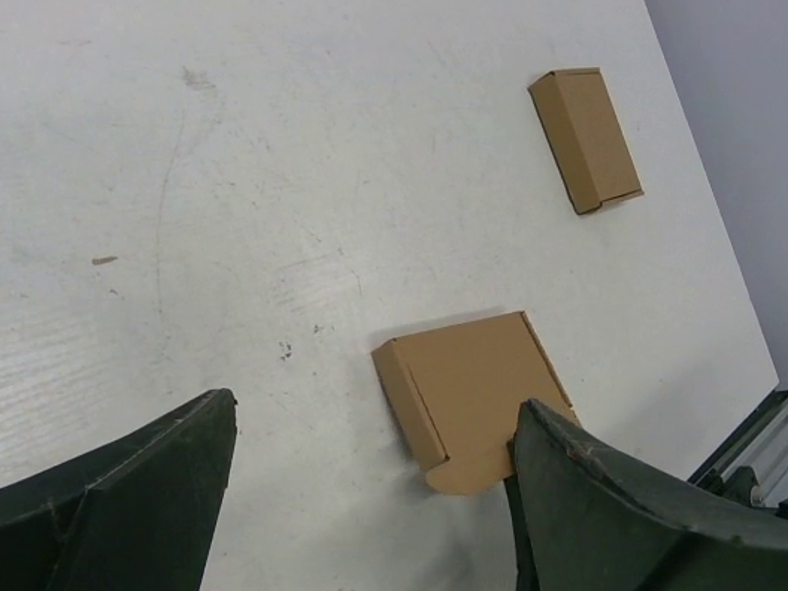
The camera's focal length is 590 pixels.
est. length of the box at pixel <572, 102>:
12.8cm
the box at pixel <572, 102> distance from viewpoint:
53.3cm
